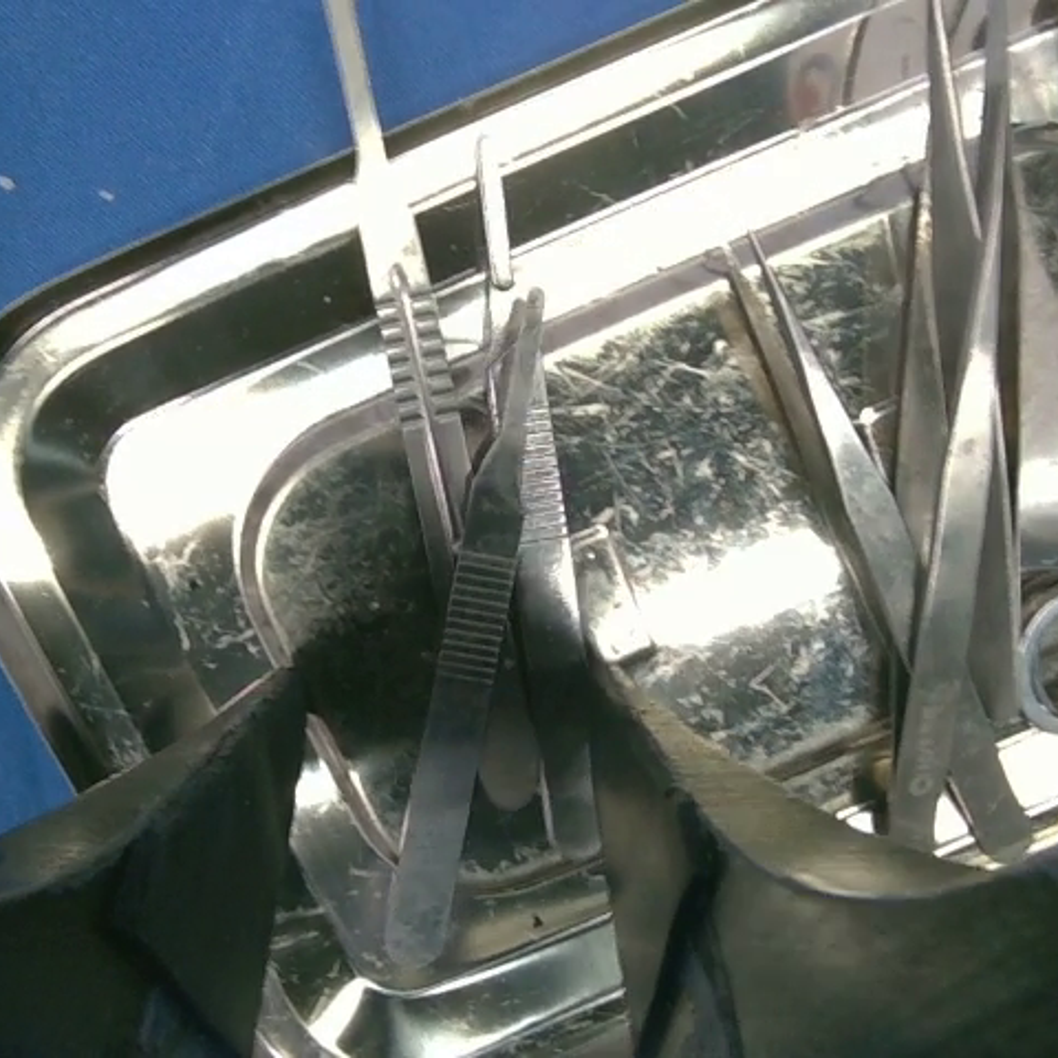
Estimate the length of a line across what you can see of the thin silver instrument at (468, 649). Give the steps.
True span: about 12.1 cm
Edge pixels: (409, 963), (537, 292)
Apparent span = sqrt((537 - 409)^2 + (963 - 292)^2) = 683 px
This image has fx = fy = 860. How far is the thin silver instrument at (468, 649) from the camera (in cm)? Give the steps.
Depth = focal length * true span / apparent span = 860 * 12.1 / 683 = 15.2 cm
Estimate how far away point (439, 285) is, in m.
0.139
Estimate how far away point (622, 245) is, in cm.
14.0
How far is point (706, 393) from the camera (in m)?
0.145
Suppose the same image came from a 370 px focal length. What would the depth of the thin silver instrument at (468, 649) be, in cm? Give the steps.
Depth = focal length * true span / apparent span = 370 * 12.1 / 683 = 6.6 cm
